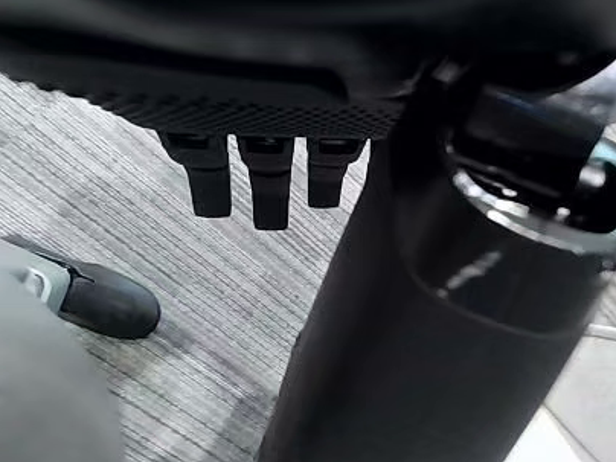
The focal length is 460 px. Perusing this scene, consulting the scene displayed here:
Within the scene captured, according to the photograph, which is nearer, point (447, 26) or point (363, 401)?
point (447, 26)

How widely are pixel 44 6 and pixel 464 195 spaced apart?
2.05 inches

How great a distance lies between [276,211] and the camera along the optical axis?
0.521 ft

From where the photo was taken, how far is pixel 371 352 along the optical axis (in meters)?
0.07

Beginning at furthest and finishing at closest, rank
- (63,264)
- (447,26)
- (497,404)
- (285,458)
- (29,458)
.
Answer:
(63,264)
(29,458)
(285,458)
(497,404)
(447,26)

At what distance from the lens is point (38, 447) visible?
0.16 m

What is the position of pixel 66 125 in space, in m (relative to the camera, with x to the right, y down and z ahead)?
(-0.280, -0.123, 0.546)

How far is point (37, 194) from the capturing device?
53.7cm

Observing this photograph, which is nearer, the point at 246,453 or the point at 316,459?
the point at 316,459

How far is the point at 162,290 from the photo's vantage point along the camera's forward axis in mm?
578

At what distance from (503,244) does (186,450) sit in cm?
61.5

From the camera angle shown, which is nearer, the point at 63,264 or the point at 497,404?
the point at 497,404

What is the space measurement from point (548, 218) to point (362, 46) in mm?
35

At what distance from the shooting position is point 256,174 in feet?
0.45

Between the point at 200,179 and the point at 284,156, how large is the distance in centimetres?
2.6

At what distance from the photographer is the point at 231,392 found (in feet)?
1.98

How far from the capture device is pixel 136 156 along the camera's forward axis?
0.57m

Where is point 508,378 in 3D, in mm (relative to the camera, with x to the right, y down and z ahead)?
(30, 22, 70)

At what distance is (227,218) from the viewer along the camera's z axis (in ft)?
1.98

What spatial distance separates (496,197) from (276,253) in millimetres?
569

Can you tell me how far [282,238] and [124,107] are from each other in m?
0.56

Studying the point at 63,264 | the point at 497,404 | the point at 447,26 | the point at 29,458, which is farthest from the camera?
the point at 63,264

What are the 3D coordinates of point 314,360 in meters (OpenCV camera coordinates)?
(0.001, 0.024, 0.085)
